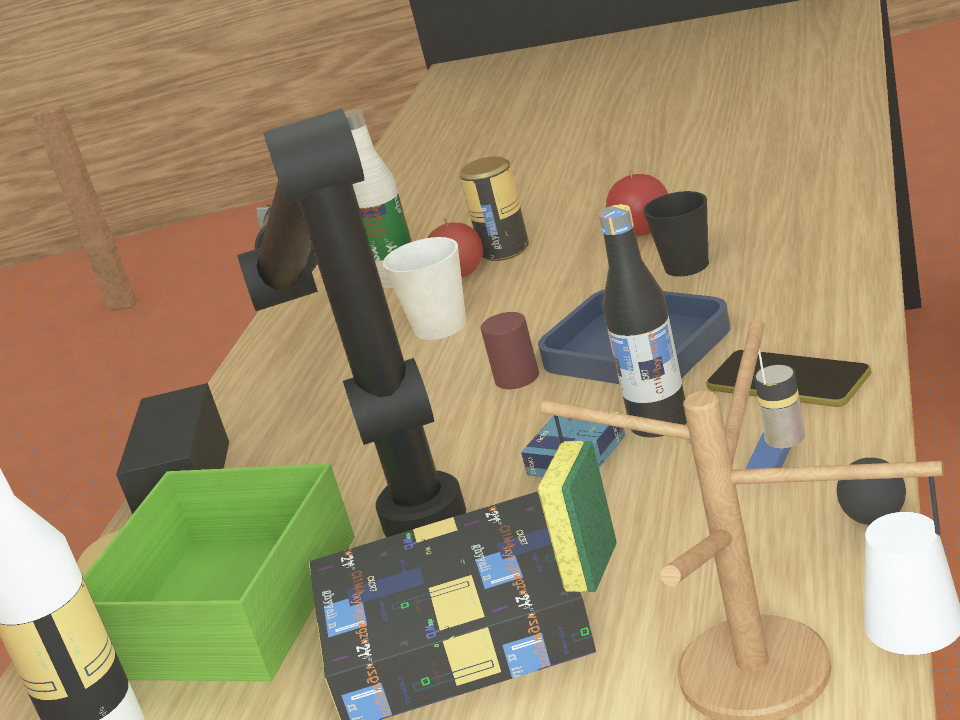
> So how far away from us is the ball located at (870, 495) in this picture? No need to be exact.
123 cm
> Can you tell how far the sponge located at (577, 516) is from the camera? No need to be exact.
105 cm
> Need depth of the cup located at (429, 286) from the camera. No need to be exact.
174 cm
